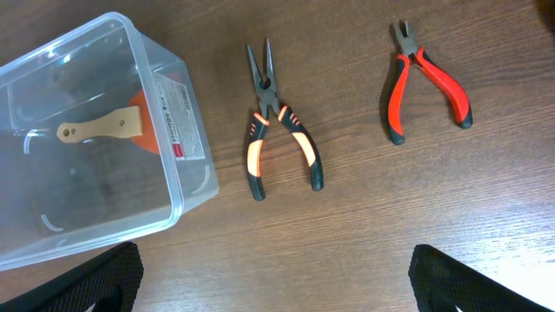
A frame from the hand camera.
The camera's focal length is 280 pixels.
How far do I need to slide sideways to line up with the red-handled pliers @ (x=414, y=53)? 12.6 cm to the right or so.
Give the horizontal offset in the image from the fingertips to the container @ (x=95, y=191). I'd say 23.7 cm to the left.
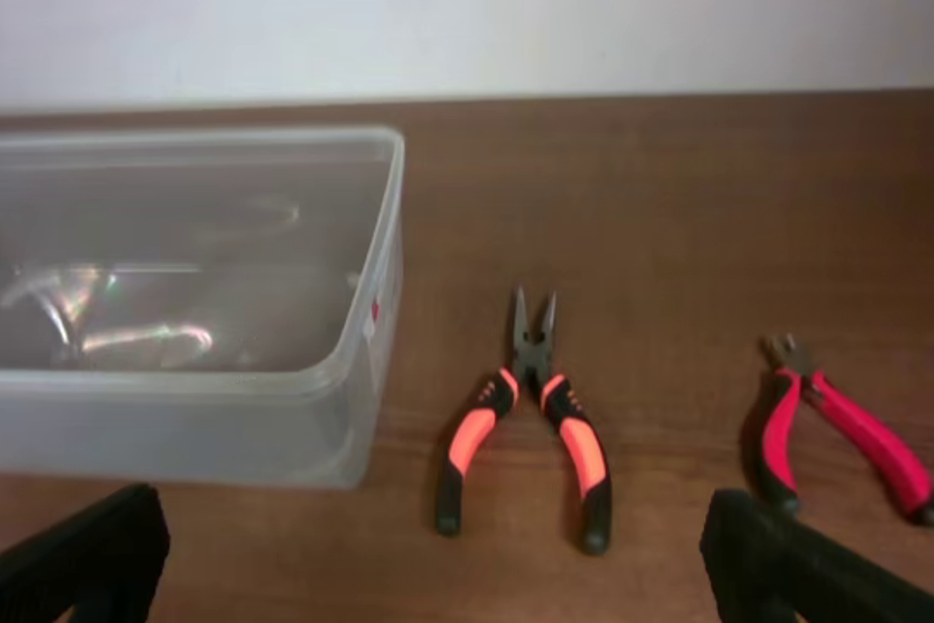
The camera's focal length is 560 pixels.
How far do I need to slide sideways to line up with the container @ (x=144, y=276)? 20.5 cm to the left or so.
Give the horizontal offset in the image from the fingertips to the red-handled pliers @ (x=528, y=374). I'd say 5.0 cm to the right.
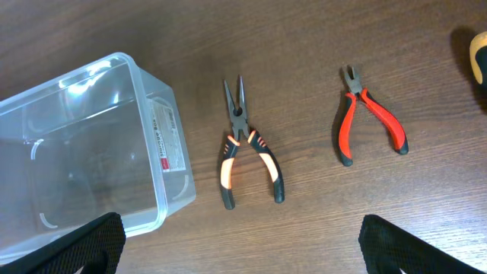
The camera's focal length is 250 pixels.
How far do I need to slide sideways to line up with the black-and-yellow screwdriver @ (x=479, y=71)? 23.4 cm to the right or so.
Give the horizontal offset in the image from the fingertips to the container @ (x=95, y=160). I'd say 22.5 cm to the left.
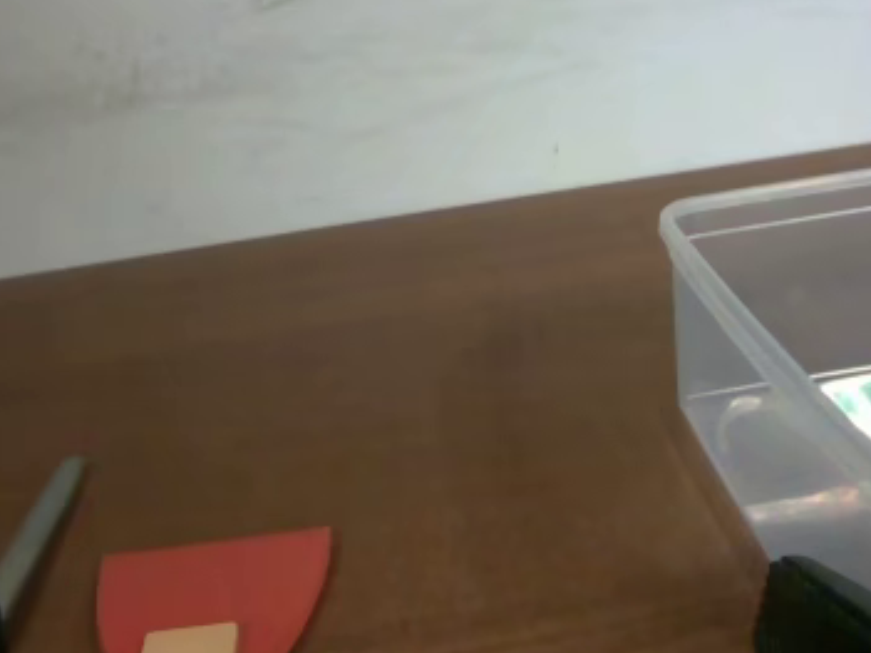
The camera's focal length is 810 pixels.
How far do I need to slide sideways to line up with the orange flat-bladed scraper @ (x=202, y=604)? 7.0 cm to the left or so.
